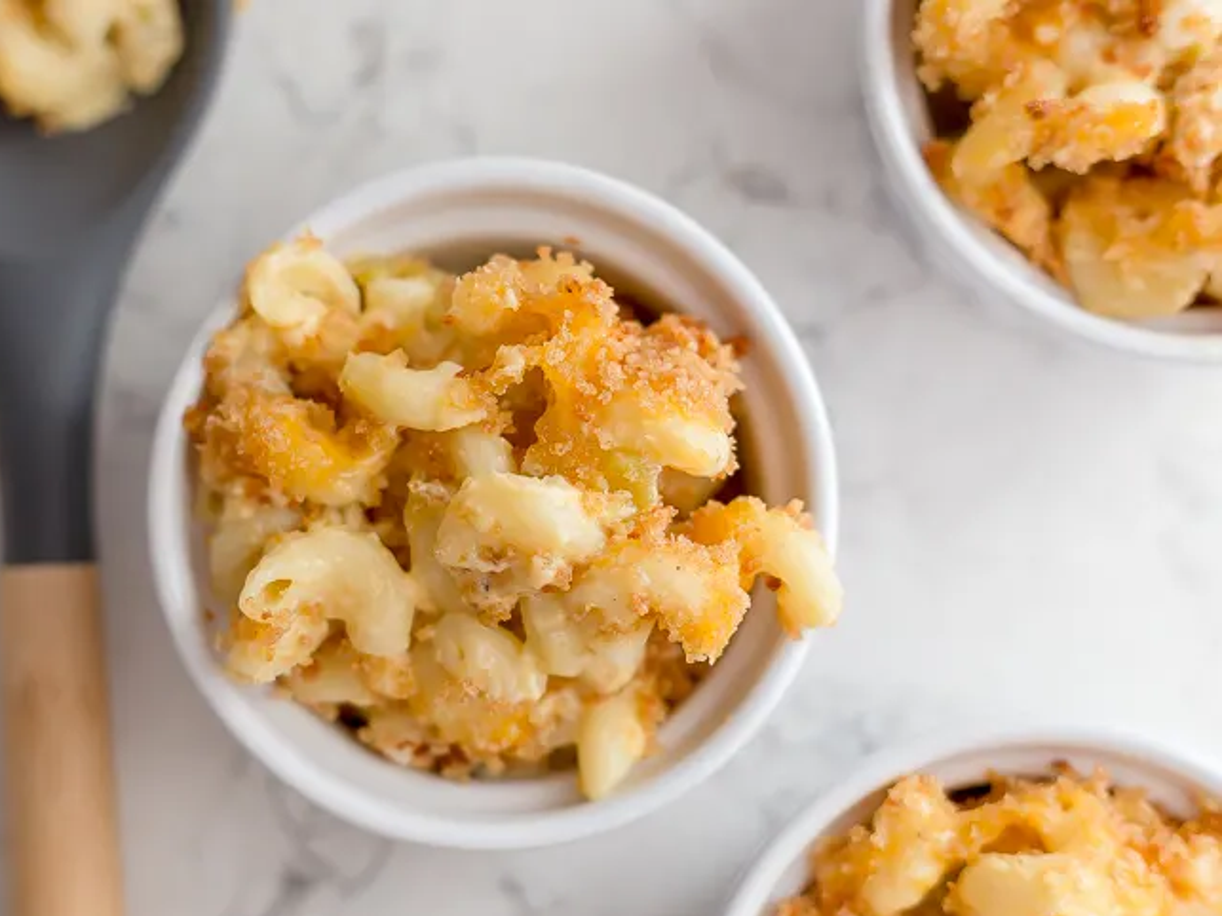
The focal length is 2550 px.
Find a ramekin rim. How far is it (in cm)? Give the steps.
Location: (574, 814)
Opposite edges: (381, 831), (643, 192)
Size in the image = √((643 - 381)² + (831 - 192)²) = 691 px
True size ≈ 8.8 cm
Depth = focal length · true size / size in the image = 2550 · 8.8 / 691 = 32.5 cm
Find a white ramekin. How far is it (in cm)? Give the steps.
Location: (770, 460)
Opposite edges: (394, 837), (639, 192)
Size in the image = √((639 - 394)² + (837 - 192)²) = 690 px
True size ≈ 8.9 cm
Depth = focal length · true size / size in the image = 2550 · 8.9 / 690 = 32.9 cm
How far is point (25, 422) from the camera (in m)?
0.350
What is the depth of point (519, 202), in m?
0.332
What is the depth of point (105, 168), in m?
0.353
